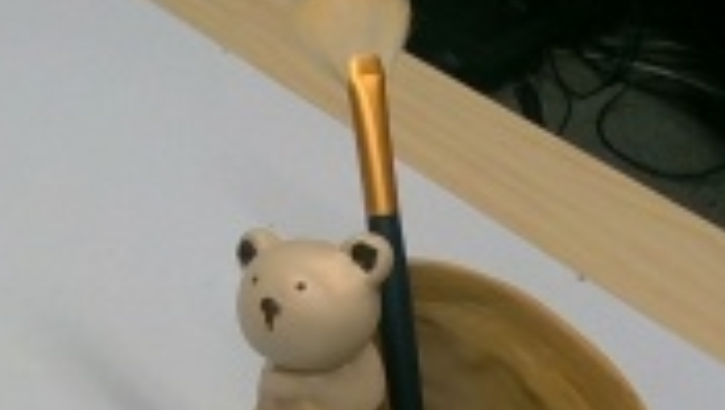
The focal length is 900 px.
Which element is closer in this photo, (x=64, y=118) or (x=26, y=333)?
(x=26, y=333)

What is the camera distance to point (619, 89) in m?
1.815

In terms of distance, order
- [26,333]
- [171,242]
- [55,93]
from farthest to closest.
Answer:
[55,93]
[171,242]
[26,333]

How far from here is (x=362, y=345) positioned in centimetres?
17.0

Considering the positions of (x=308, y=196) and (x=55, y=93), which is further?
(x=55, y=93)

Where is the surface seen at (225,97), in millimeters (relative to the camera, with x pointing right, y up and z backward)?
(-61, 47, -397)

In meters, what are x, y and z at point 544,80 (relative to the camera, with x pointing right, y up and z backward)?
(0.341, 0.234, -1.806)

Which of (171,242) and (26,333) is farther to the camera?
(171,242)

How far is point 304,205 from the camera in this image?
0.346m

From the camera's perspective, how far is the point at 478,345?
8.43 inches

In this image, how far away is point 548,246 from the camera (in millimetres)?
374

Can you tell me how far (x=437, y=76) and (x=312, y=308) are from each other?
0.329 meters

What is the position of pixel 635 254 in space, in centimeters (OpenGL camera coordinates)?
(10.8, -2.1, -37.8)

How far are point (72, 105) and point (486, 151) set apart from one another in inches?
7.33

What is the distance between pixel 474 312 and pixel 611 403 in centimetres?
3.7

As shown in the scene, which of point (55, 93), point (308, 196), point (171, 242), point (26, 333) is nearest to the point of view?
point (26, 333)

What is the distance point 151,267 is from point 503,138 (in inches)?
7.73

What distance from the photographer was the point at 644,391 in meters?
0.294

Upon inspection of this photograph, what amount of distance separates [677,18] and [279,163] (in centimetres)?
175.3

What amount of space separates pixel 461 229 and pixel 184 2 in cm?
24.3

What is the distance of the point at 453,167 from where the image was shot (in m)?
0.409

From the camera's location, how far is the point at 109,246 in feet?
1.022

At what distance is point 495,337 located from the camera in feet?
0.693
